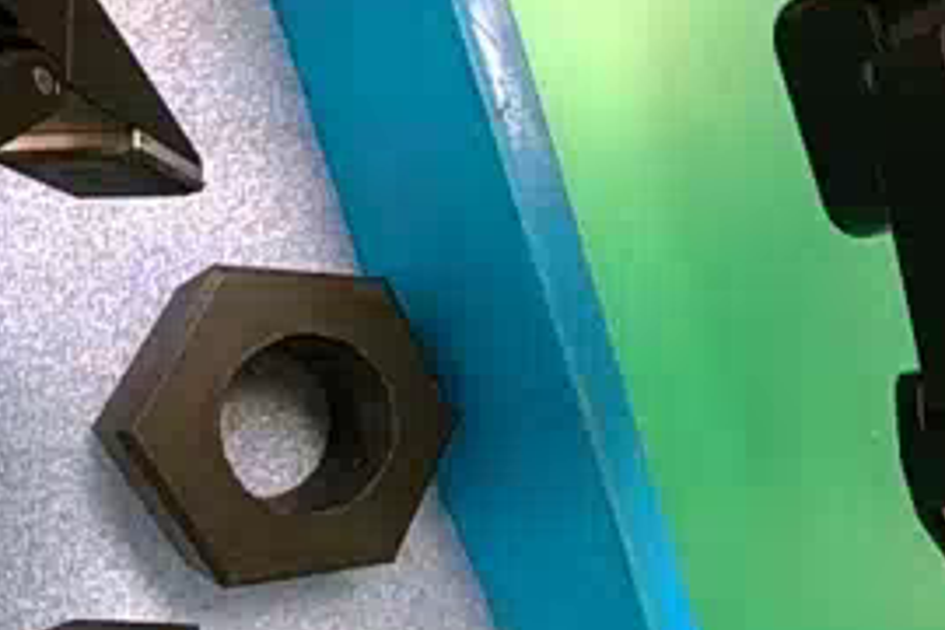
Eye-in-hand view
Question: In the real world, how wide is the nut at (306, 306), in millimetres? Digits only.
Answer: 94

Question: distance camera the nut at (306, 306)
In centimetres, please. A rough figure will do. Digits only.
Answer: 23

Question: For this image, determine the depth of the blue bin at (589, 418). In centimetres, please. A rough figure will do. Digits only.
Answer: 22

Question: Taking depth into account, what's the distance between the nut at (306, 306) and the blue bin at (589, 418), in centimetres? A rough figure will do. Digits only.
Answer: 9

